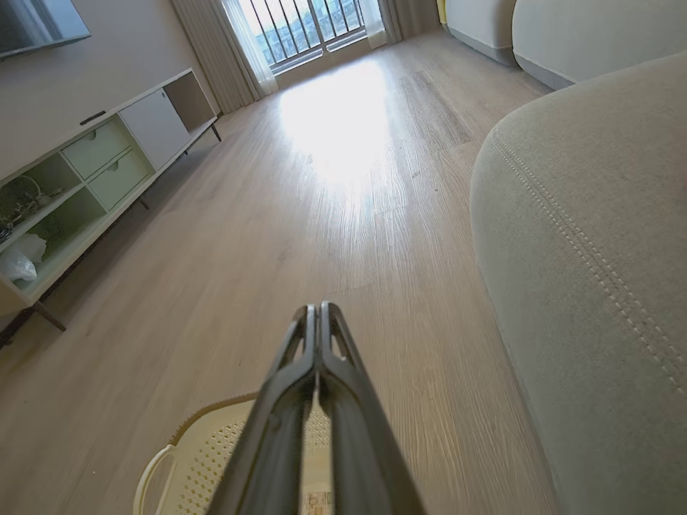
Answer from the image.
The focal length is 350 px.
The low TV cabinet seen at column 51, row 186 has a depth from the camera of 128.7 centimetres.
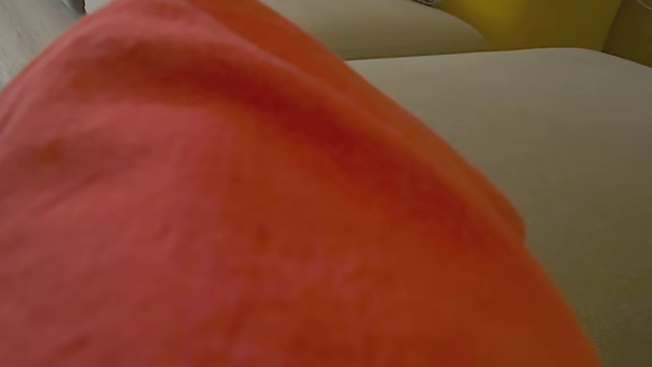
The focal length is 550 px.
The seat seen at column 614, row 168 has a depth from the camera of 54.7 centimetres.
